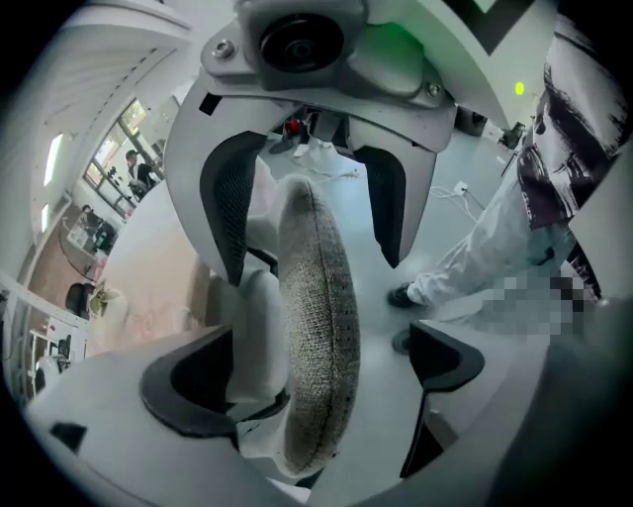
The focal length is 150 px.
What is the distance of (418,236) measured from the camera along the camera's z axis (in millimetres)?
966

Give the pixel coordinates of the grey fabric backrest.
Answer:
[311,296]

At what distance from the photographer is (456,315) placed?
2.191 ft

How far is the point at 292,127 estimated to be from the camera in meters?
2.23
